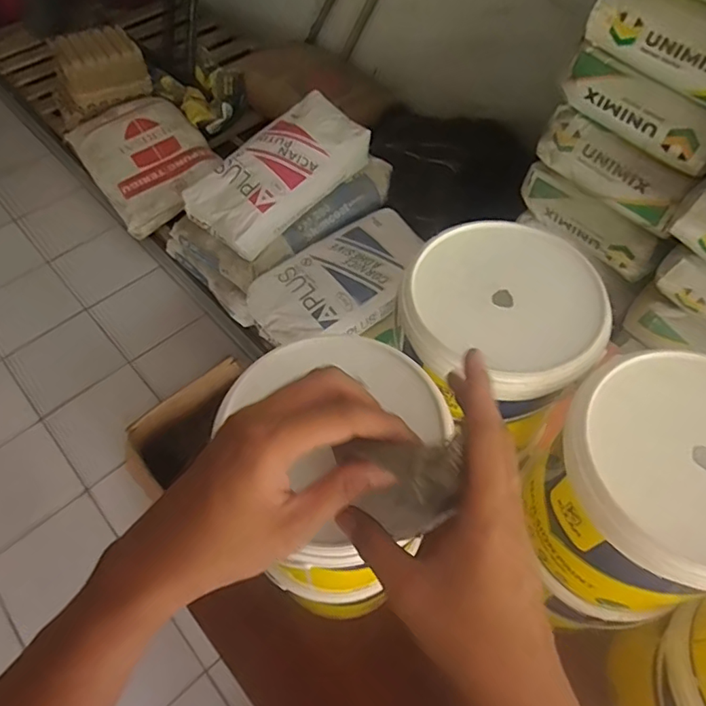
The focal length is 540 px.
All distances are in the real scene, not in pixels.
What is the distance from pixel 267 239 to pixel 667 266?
3.121ft

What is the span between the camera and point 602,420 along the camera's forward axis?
0.420 meters

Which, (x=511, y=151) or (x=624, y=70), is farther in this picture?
(x=511, y=151)

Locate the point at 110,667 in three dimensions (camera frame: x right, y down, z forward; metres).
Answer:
(-0.119, 0.154, 0.263)

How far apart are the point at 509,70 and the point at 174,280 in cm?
157.7

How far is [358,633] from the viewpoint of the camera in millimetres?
740

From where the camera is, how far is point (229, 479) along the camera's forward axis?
0.249 metres

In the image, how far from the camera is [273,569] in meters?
0.531

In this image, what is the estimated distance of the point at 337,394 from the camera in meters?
0.277

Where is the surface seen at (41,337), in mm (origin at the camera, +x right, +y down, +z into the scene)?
(-990, -51, 1706)

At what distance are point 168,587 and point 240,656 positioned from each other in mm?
566

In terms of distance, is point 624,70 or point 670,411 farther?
point 624,70

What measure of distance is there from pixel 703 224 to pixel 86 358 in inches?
64.52

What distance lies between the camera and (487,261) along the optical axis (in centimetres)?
49.8

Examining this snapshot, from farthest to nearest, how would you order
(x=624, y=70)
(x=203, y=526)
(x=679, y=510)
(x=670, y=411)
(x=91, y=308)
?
(x=91, y=308)
(x=624, y=70)
(x=670, y=411)
(x=679, y=510)
(x=203, y=526)

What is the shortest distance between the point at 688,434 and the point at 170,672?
124.9cm

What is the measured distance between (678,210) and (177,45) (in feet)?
7.072

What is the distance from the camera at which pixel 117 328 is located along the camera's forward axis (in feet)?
5.820

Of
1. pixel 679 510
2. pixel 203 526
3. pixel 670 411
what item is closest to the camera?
pixel 203 526

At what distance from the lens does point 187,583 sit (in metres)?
0.255

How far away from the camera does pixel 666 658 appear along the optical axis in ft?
1.676

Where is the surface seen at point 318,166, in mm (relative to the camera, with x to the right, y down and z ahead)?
(-93, -506, 1460)

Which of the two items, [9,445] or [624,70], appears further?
[9,445]
